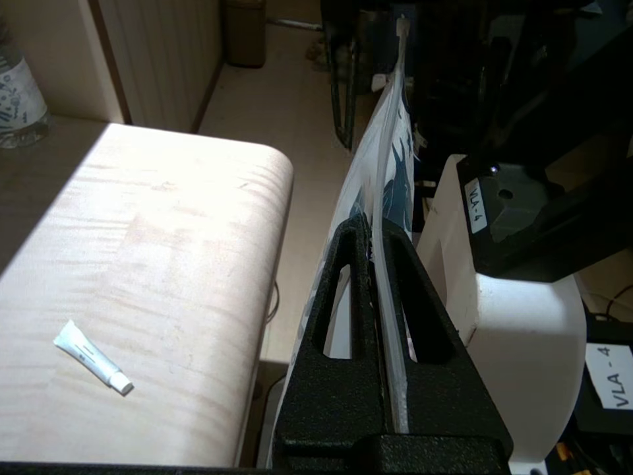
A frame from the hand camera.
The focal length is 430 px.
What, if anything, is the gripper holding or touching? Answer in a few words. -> A thin, flat white packet or pouch
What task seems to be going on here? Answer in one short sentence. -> A robot seems to be picking up or moving a flat packet beside a wooden table.
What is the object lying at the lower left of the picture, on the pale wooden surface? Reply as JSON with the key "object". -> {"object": "small white tube with a white cap"}
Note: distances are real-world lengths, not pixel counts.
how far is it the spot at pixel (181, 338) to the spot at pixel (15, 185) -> about 23.4 cm
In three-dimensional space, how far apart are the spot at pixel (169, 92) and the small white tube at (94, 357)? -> about 115.8 cm
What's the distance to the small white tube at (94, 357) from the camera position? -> about 31.6 cm
